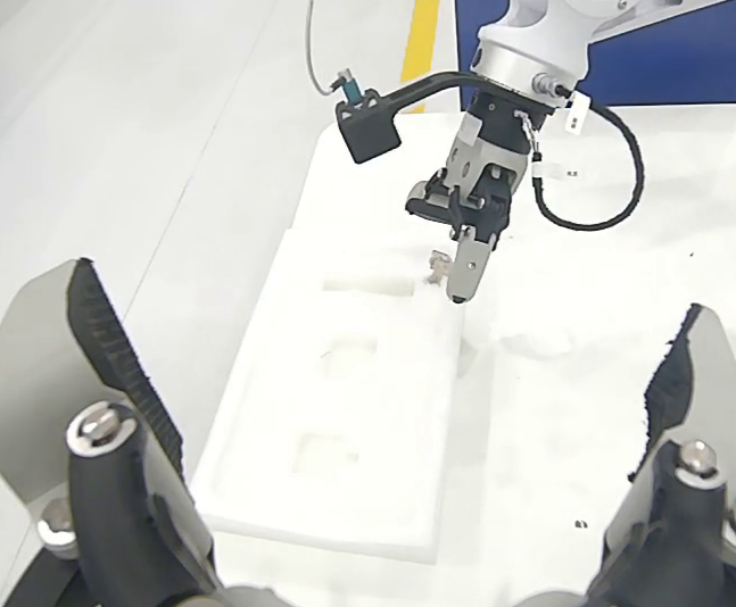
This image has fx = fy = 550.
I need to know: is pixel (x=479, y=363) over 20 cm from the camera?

Yes.

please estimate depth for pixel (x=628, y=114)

67.5 cm.

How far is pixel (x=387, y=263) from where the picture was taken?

55.5 cm.

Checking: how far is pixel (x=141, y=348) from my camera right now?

134.8 cm.

